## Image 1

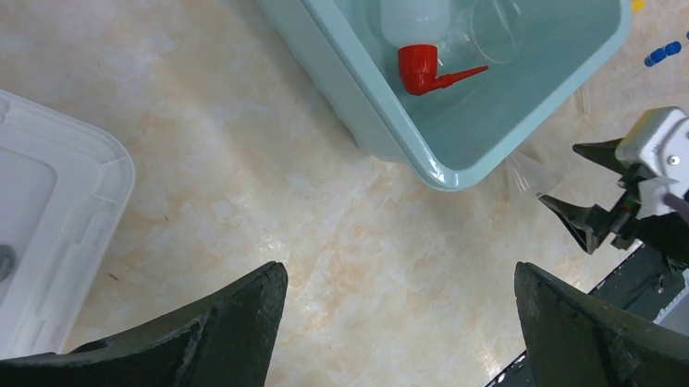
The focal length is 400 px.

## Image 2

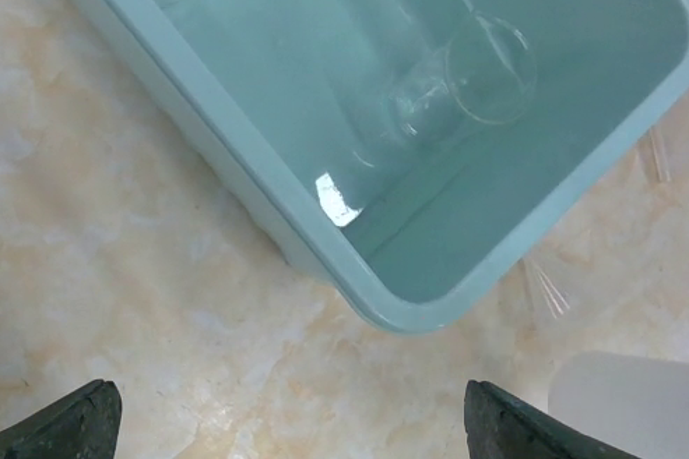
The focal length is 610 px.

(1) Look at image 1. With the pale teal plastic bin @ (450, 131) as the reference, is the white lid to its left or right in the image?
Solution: Left.
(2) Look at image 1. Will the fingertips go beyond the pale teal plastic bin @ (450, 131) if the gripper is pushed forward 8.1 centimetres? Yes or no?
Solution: No.
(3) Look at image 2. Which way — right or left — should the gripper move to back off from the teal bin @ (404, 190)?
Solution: Left.
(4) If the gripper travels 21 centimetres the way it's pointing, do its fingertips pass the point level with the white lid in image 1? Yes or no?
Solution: Yes.
